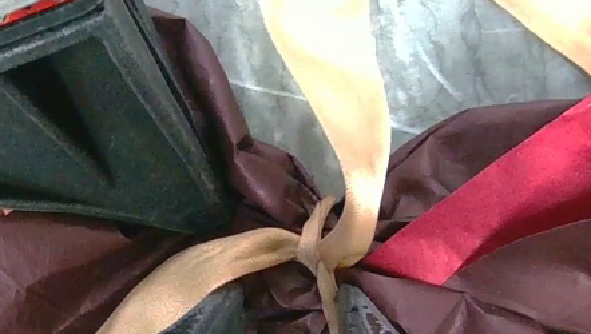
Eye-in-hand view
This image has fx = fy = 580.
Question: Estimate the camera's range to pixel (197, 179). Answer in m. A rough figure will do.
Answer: ~0.15 m.

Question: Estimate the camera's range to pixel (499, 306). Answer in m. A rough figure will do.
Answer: ~0.15 m.

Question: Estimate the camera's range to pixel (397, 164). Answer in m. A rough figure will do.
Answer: ~0.17 m.

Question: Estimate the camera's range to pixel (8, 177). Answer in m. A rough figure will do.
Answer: ~0.14 m.

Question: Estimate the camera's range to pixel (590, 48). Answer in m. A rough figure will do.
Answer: ~0.17 m.

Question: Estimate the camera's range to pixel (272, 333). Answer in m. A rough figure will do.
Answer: ~0.16 m.

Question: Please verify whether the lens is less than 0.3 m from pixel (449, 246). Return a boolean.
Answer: True

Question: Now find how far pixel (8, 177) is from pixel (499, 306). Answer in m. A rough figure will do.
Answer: ~0.13 m.

